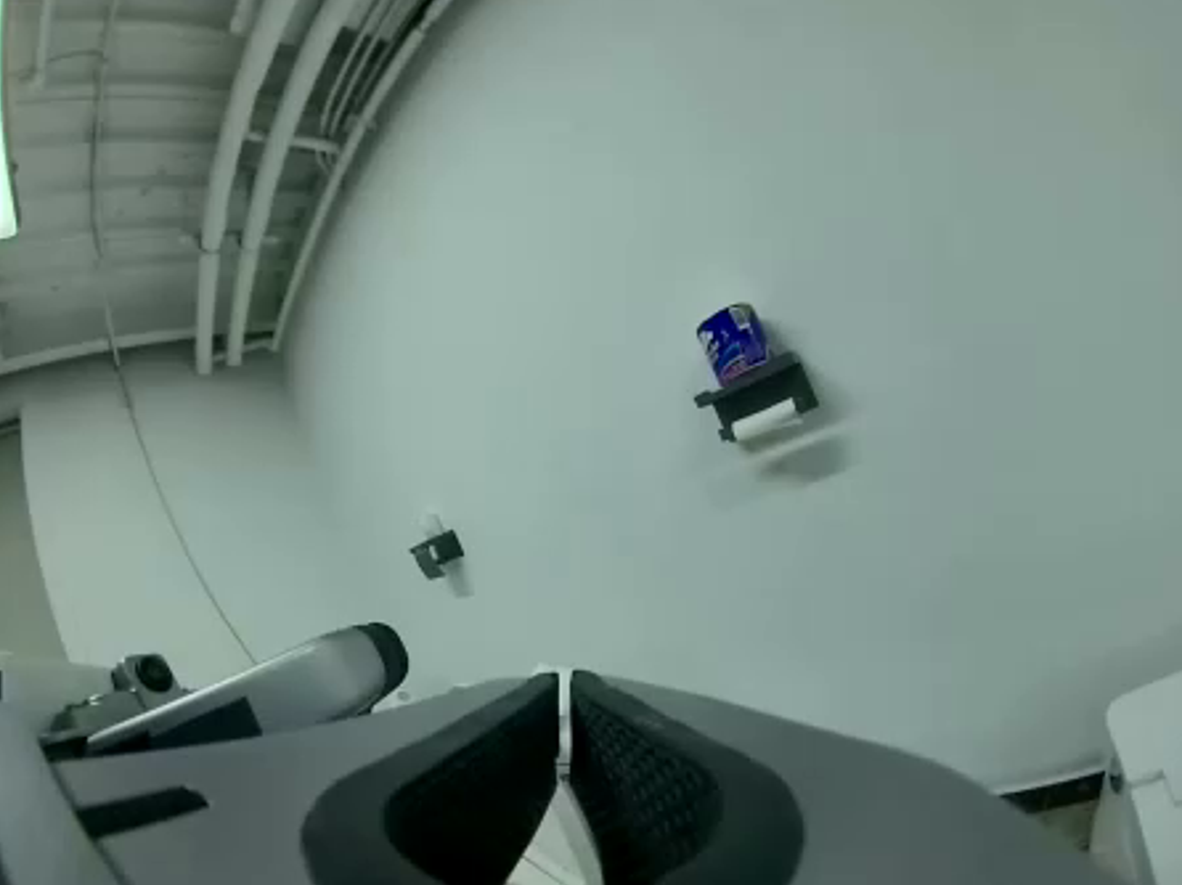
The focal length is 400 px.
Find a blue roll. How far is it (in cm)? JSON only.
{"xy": [730, 345], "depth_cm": 58.2}
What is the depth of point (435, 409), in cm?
124.5
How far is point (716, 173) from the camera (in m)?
0.60
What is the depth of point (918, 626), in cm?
55.3
